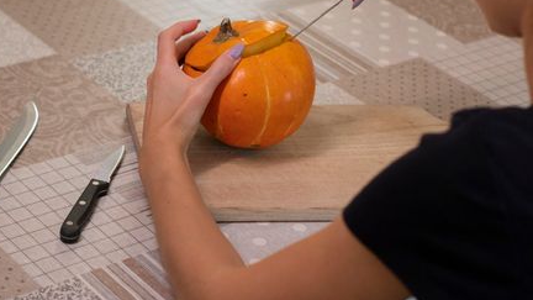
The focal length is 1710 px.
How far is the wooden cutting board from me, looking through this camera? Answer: 2.1 meters
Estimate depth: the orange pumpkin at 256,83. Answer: 2.0 meters
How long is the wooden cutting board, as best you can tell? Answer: 0.4 meters
